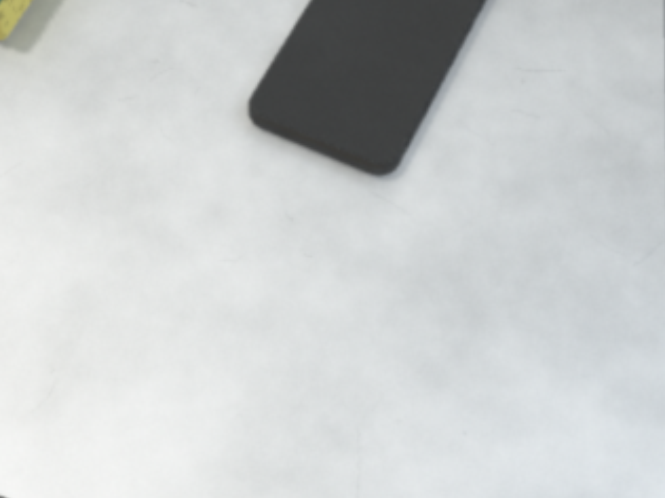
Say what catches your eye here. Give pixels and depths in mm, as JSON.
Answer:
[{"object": "phone", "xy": [378, 34], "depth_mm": 591}]

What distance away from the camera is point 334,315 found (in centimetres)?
53.1

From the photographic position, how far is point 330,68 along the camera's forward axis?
0.581 meters

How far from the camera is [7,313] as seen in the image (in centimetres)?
52.4

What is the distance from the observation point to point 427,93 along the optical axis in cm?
57.7
